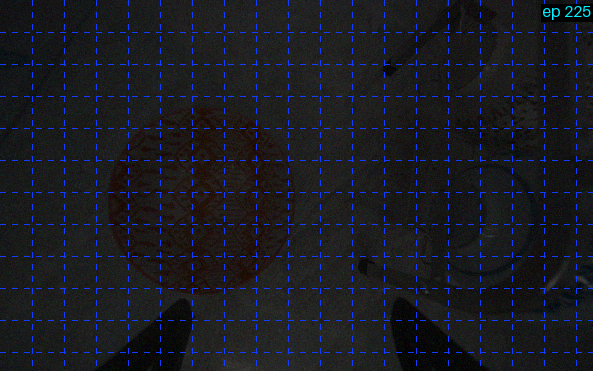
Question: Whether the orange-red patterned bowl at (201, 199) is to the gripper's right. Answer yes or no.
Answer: No.

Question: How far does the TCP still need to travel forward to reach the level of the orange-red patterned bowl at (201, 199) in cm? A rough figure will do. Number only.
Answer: 10

